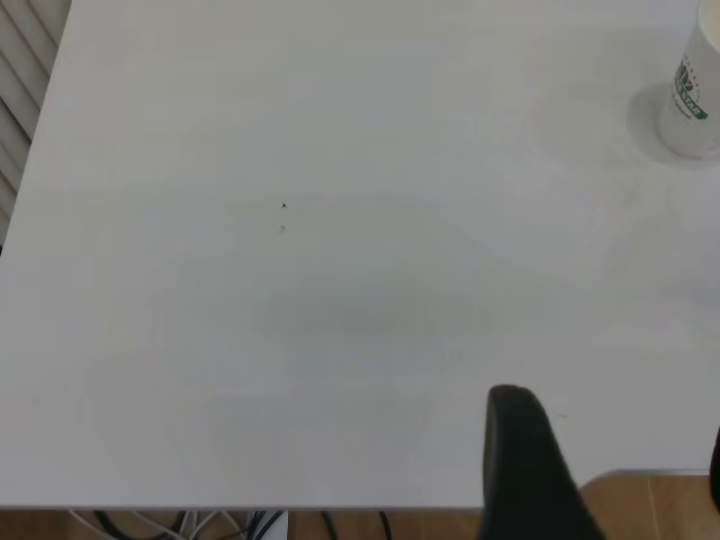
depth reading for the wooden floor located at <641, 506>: 47.8 inches
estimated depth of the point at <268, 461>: 18.1 inches
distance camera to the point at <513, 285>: 20.4 inches
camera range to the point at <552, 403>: 18.7 inches
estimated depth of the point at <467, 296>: 20.2 inches
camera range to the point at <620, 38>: 25.0 inches
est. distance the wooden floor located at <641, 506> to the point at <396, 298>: 36.3 inches
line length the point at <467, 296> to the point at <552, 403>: 3.8 inches
